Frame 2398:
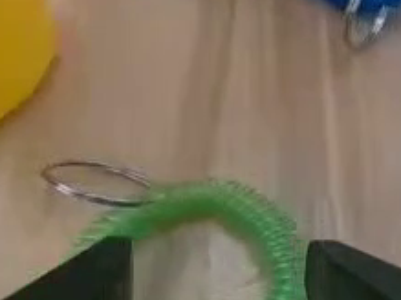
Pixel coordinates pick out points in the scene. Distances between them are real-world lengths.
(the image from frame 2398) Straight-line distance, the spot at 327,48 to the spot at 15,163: ninety-four millimetres.
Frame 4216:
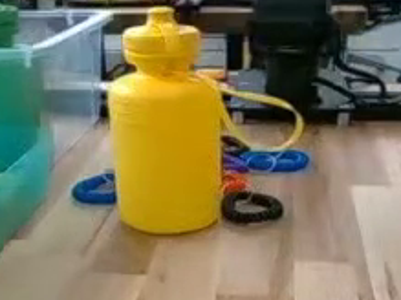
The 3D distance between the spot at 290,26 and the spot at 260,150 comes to one hundred fifty-two millimetres.
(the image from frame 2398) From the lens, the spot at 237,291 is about one hundred thirty-nine millimetres away.
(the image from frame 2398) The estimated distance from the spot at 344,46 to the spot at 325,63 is nine millimetres.
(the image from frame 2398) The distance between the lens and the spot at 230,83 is one hundred seventy-one millimetres.
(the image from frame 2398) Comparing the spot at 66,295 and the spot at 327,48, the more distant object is the spot at 327,48.
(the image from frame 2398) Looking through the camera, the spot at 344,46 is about one hundred seventy-seven millimetres away.
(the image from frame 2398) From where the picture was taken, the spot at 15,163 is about one hundred fifty-eight millimetres away.
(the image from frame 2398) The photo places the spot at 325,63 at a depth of one hundred seventy-four millimetres.
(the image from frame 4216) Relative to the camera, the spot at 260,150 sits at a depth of six hundred forty-eight millimetres.
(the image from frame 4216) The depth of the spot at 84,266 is four hundred fifty-three millimetres.
